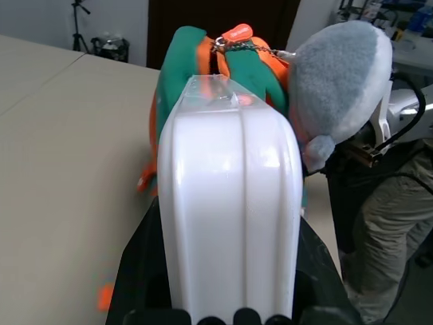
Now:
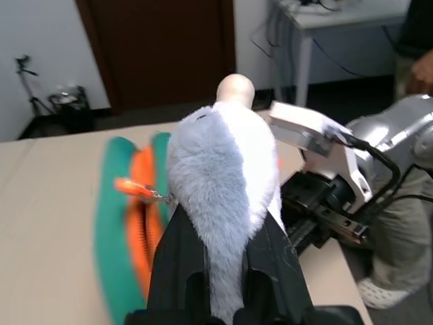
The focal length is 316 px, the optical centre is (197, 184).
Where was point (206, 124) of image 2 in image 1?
moved
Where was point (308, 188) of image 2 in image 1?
hidden
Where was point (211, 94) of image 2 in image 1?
hidden
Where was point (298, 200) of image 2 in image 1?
hidden
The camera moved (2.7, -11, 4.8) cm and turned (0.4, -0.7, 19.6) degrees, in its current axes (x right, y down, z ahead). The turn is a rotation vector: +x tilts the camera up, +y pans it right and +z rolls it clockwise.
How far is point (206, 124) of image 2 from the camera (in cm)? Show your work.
Match in image 1: it moved, so can't triangulate
Depth ≈ 11.1 cm
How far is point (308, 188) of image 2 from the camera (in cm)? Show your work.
Match in image 1: hidden, so can't triangulate
Depth ≈ 27.3 cm
